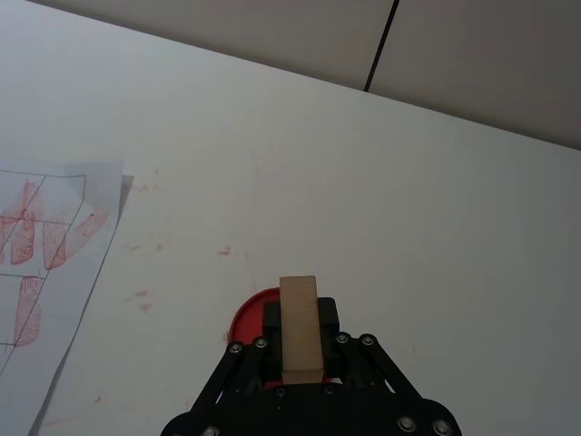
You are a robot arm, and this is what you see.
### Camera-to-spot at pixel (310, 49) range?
36.8 centimeters

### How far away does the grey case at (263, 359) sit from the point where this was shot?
Not in view

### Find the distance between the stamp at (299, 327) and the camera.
15.4 centimeters

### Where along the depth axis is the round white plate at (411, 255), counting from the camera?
Can't see any round white plate

